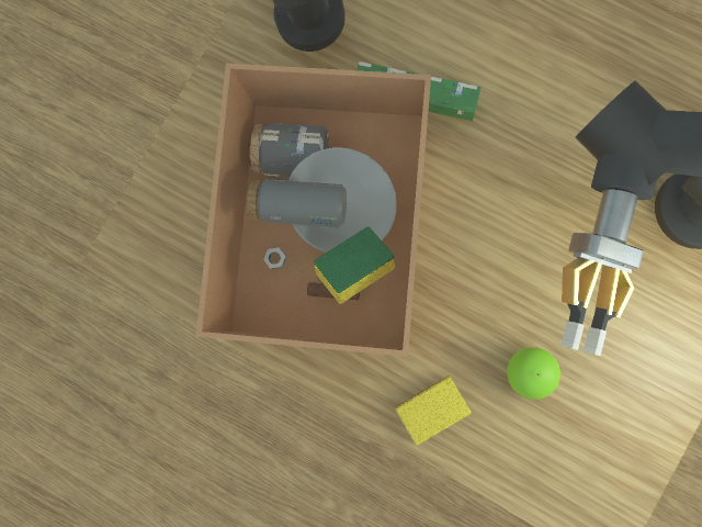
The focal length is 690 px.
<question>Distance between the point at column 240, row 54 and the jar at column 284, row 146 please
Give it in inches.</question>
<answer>9.0</answer>
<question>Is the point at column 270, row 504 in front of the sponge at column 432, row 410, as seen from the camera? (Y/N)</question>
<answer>N</answer>
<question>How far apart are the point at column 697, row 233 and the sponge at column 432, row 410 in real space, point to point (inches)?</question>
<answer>19.3</answer>
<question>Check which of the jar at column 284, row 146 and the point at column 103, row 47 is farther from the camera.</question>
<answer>point at column 103, row 47</answer>
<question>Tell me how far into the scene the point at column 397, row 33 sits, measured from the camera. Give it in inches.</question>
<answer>46.2</answer>
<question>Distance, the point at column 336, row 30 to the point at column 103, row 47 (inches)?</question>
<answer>42.8</answer>
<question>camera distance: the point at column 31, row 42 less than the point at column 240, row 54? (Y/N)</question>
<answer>N</answer>
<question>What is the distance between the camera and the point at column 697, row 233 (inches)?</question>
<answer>42.1</answer>
